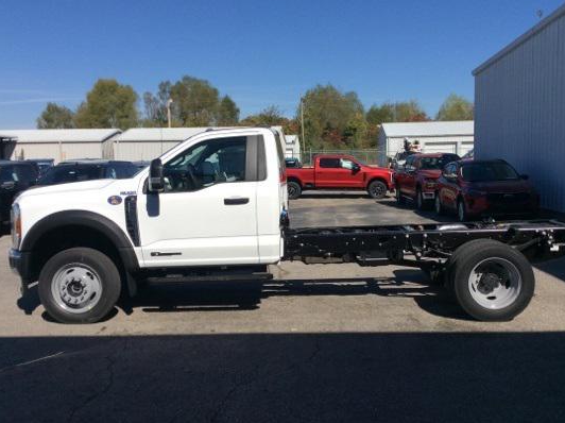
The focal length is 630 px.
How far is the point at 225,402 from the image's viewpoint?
16.6ft

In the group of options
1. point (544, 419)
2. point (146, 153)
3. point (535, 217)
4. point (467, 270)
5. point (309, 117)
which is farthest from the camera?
point (309, 117)

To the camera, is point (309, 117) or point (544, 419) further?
point (309, 117)

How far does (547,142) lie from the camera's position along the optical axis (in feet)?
57.8

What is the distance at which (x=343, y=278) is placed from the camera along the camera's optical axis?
954 centimetres

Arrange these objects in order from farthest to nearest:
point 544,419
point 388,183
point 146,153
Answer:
point 146,153 > point 388,183 > point 544,419

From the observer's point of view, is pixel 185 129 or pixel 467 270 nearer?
pixel 467 270

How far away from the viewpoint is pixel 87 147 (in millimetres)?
54201

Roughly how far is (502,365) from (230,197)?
3.41 meters

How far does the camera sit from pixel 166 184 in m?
7.27

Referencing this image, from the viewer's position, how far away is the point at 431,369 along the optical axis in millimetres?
5620

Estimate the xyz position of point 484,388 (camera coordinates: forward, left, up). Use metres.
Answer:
(5.14, -1.67, -1.46)

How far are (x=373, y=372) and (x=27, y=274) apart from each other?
4.27m

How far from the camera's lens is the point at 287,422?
15.2ft

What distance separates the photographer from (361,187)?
2733 centimetres

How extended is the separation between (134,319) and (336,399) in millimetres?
3477

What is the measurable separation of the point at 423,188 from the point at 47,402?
16447 mm

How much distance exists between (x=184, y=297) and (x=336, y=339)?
2941mm

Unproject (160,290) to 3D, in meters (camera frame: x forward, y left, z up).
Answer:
(9.30, 1.78, -1.16)

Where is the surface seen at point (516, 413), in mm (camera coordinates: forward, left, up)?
(4640, -1744, -1507)

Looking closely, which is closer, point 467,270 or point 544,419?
point 544,419

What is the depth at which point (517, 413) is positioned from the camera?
15.2 feet

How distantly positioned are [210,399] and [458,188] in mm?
12400
